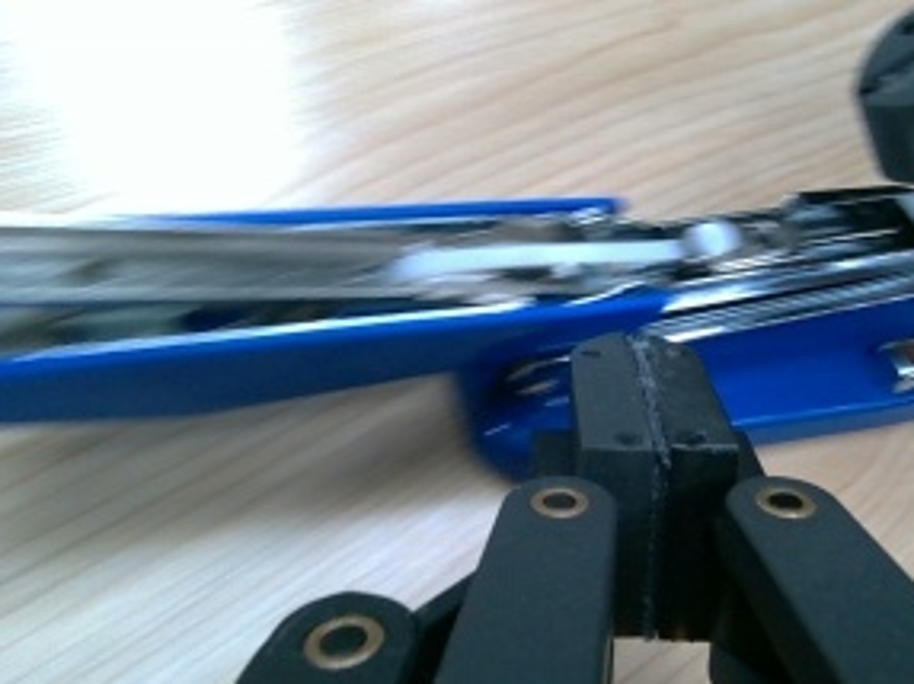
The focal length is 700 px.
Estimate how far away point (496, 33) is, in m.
0.206
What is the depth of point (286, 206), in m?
0.152
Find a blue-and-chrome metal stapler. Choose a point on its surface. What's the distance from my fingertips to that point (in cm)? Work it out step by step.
Where the fingertips would meet: at (618, 429), depth ≈ 11.4 cm
Blue-and-chrome metal stapler: at (845, 302), depth ≈ 13.5 cm
Forward = object depth - fingertip depth = 13.5 - 11.4 = 2.1 cm
Right of the fingertips ≈ 4.6 cm
Down from the fingertips ≈ -2.3 cm
Total distance = √(forward² + right² + down²) = √(2.1² + 4.6² + (-2.3)²) = 5.6 cm
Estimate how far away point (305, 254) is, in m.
0.100
